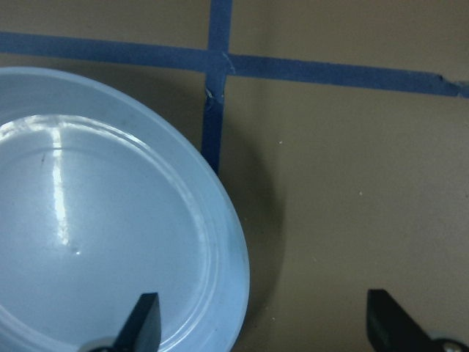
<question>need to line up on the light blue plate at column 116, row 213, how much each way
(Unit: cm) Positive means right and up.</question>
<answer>-7.8, +3.6</answer>
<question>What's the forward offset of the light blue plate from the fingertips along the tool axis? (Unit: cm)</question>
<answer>2.9</answer>
